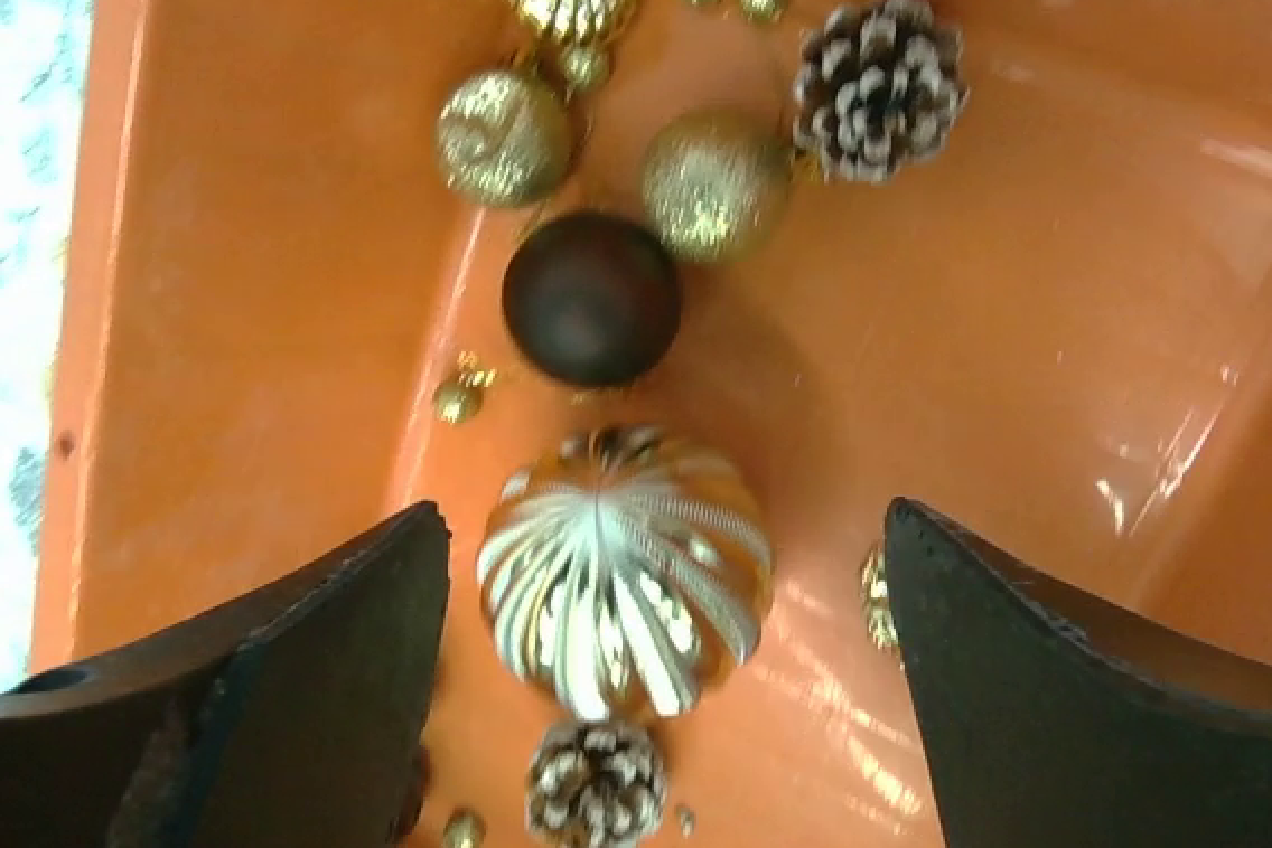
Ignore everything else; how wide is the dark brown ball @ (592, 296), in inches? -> about 1.8 in
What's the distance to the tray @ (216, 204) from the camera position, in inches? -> about 8.0 in
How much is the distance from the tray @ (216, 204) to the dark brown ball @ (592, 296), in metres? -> about 0.090 m
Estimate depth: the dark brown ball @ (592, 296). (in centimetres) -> about 21.4 cm
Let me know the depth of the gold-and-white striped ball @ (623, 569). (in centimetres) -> about 19.6 cm
